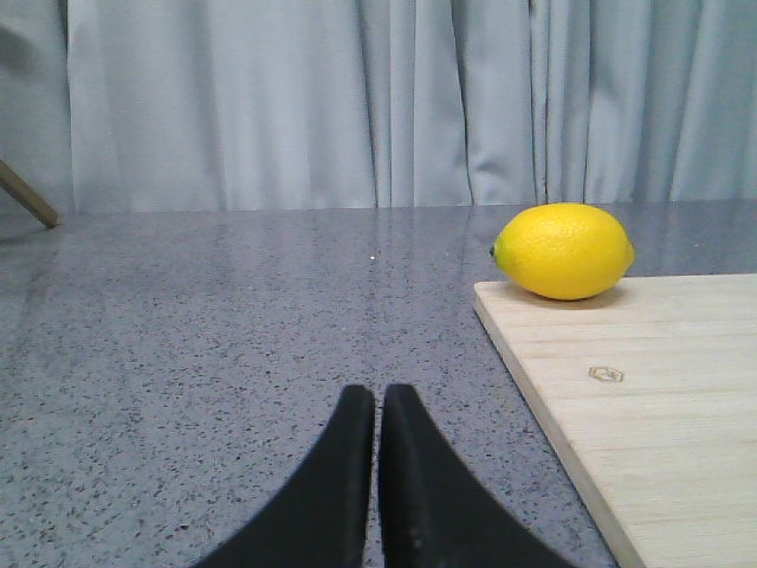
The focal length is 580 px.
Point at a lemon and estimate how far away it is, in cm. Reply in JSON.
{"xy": [565, 251], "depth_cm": 36.4}
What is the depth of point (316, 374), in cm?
34.1
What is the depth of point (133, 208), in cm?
71.9
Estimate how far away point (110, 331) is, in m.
0.399
